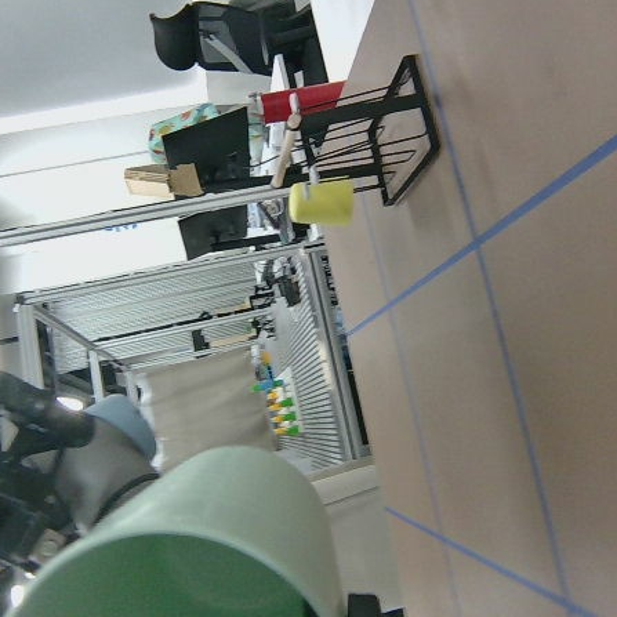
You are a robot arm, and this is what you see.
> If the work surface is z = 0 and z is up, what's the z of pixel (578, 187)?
0 millimeters
